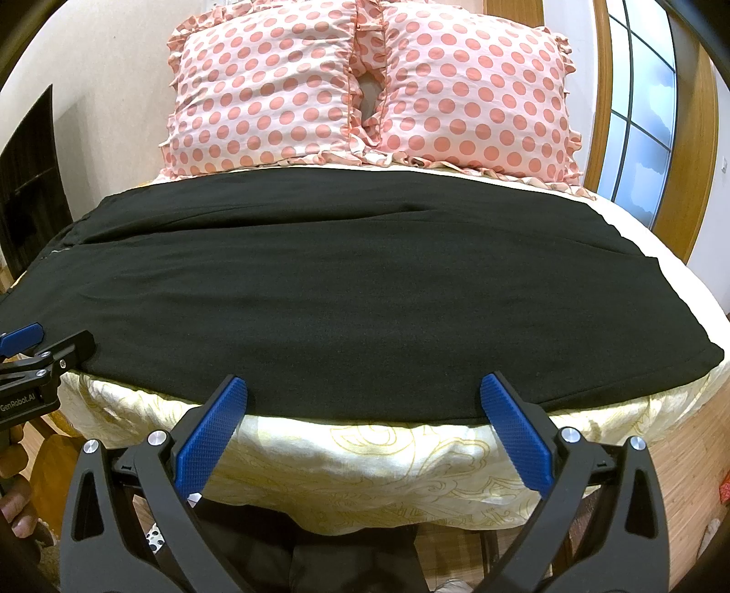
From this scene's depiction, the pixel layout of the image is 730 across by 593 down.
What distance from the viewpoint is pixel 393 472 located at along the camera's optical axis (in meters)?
0.088

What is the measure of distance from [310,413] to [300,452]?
0.051 ft

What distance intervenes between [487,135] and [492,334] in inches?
16.20

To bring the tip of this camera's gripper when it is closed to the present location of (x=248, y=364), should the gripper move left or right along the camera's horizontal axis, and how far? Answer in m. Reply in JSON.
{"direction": "left", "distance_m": 0.051}

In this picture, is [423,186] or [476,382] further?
[423,186]

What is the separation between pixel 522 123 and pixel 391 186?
299mm

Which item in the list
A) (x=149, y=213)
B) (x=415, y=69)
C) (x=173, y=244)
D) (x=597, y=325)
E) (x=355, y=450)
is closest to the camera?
(x=355, y=450)

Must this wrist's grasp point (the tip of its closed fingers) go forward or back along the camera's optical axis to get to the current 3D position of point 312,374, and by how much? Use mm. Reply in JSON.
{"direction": "back", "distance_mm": 19}

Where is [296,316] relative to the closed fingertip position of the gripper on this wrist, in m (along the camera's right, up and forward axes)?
(-0.035, 0.027, 0.008)

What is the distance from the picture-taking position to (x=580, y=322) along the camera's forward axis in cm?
12.8

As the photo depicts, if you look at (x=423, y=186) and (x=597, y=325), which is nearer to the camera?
(x=597, y=325)

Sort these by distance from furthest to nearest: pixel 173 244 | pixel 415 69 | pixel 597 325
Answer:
pixel 415 69 > pixel 173 244 > pixel 597 325

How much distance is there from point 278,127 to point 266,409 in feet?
1.586

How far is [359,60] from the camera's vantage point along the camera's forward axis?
0.411 meters

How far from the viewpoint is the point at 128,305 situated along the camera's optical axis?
14.6cm

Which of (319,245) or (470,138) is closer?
(319,245)

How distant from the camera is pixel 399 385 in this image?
0.106 meters

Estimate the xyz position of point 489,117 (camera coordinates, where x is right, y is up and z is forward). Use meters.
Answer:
(0.207, 0.298, 0.363)

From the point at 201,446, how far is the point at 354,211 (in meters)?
0.207

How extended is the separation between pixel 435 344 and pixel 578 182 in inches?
23.55

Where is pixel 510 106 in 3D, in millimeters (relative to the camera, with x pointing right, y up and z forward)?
(247, 321, 347)

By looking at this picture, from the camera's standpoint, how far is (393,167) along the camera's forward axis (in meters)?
0.418

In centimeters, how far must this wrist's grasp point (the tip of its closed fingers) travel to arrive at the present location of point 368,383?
2.3

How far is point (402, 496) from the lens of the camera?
0.097 m

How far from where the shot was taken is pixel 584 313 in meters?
0.134

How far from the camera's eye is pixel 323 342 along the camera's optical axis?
12.2cm

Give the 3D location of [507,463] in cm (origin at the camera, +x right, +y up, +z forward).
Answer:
(5.8, -6.8, 8.9)
